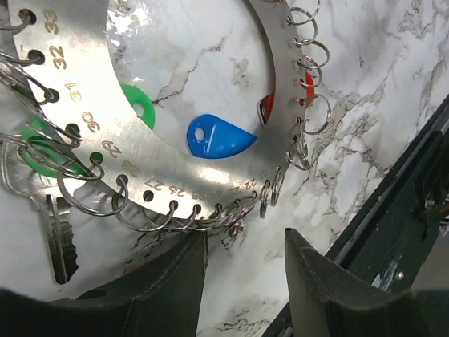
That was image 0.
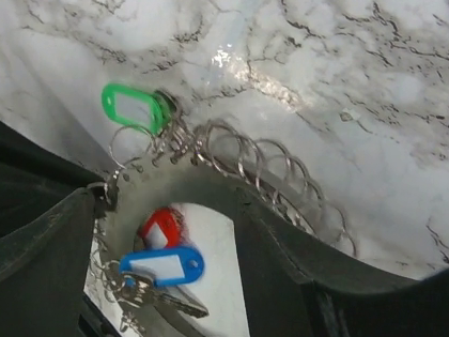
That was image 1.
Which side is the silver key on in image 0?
Left
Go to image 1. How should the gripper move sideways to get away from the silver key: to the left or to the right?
Right
